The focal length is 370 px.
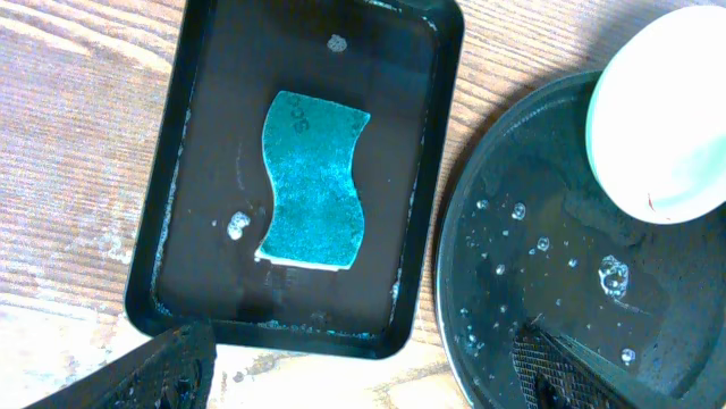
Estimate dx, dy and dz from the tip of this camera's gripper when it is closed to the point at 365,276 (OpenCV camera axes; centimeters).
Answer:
(0.1, 2.3, 19.6)

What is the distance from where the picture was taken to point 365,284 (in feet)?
0.96

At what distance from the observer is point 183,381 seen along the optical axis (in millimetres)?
82

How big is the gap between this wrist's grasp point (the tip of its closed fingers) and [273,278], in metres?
0.19

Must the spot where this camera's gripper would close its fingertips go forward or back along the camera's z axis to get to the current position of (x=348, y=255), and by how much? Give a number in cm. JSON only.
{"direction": "forward", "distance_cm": 19.0}

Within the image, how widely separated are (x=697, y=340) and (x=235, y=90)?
1.611 feet

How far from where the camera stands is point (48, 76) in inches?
9.72

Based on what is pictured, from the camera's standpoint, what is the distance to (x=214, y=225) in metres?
0.27

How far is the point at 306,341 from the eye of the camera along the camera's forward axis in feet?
0.88

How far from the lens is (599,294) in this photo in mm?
342

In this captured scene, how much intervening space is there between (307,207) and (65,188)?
165 mm

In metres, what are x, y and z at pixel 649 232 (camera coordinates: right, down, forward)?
(0.277, 0.027, 0.356)

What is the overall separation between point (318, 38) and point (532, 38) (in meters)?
0.20

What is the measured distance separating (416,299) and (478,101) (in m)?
0.18

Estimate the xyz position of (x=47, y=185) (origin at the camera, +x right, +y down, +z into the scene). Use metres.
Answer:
(-0.215, -0.013, 0.246)

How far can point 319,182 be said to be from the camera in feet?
0.92

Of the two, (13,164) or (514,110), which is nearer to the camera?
(13,164)

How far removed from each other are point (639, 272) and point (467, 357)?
0.637ft

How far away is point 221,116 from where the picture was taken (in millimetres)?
266

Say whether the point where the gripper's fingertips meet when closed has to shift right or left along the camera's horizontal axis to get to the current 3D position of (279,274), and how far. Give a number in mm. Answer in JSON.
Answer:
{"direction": "left", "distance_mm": 63}

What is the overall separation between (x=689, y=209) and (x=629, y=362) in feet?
0.52

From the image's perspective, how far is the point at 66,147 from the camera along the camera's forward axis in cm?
24.9

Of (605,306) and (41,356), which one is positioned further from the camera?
(605,306)

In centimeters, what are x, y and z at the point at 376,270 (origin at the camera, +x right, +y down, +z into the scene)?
(0.8, 5.2, 29.3)
